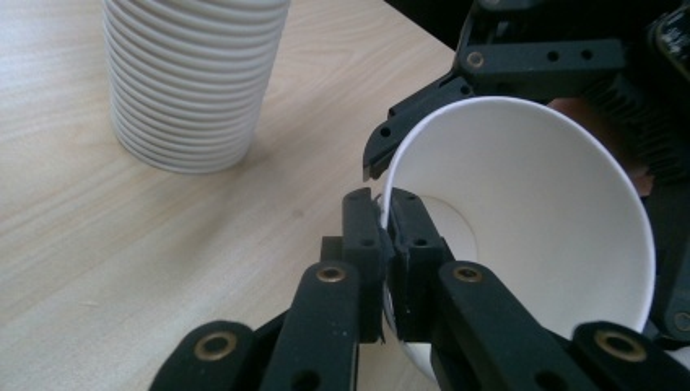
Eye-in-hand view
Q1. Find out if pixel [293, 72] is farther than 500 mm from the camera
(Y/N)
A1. N.

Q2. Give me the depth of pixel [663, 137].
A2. 11.2 cm, roughly.

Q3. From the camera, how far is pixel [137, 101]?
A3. I'd estimate 15.4 cm.

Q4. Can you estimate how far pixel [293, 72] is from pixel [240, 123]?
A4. Approximately 12.8 cm.

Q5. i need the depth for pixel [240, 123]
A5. Pixel [240, 123] sits about 17.8 cm away.

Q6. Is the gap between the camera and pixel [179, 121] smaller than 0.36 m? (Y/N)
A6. Y.

